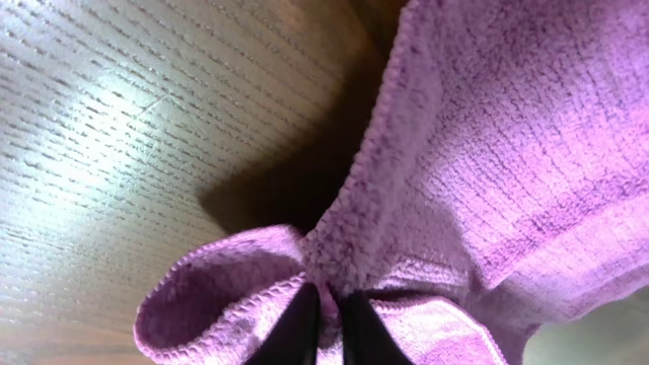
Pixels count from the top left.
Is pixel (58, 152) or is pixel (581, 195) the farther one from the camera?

Pixel (581, 195)

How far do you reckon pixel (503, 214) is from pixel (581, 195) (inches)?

1.5 in

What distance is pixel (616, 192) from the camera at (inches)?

6.1 in

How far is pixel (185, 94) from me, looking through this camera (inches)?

3.6 in

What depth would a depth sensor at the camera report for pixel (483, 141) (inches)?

4.8 in

